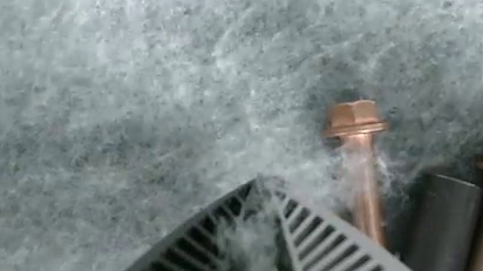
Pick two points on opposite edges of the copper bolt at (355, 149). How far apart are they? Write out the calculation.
Real span ≈ 3.4 cm
Opposite edges: (354, 215), (356, 100)
Span in pixels = √((356 − 354)² + (215 − 100)²) = 115 px
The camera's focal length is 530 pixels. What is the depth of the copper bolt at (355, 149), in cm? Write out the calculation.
Distance from the camera = focal length × real span / span in pixels = 530 × 3.4 / 115 = 15.7 cm
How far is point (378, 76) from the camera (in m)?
0.162
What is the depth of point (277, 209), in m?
0.119
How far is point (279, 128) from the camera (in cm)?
16.1
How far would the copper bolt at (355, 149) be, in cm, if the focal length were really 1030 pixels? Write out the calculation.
Distance from the camera = focal length × real span / span in pixels = 1030 × 3.4 / 115 = 30.5 cm
